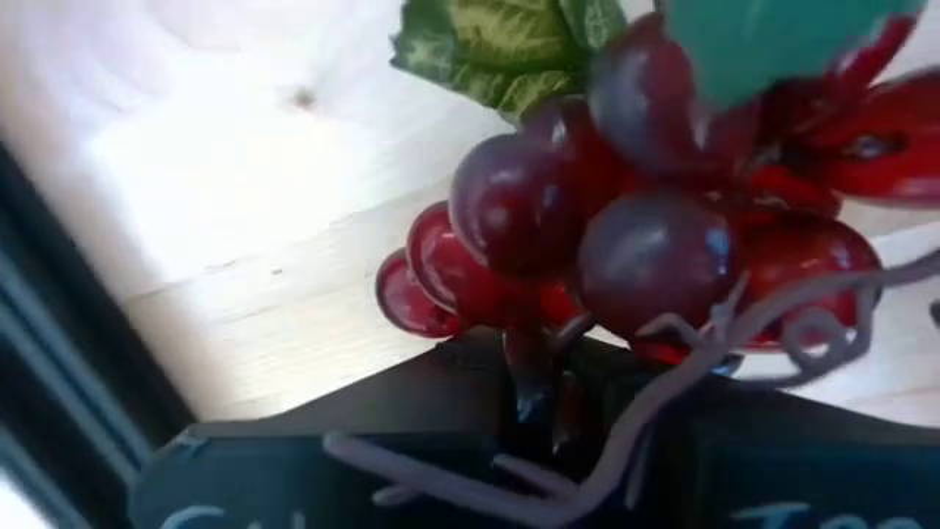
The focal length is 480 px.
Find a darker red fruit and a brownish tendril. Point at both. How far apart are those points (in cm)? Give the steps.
Darker red fruit: at (683, 140), depth ≈ 6.7 cm
Brownish tendril: at (413, 476), depth ≈ 4.1 cm
Difference in the image plane ≈ 5.1 cm
Depth difference = 6.7 - 4.1 = 2.6 cm
Straight-line distance = sqrt(difference in the image plane^2 + depth difference^2) = sqrt(5.1^2 + 2.6^2) = 5.7 cm
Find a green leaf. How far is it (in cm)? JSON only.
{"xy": [504, 50], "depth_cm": 8.1}
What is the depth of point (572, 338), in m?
0.084
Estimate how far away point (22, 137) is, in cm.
13.0
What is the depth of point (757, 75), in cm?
6.2
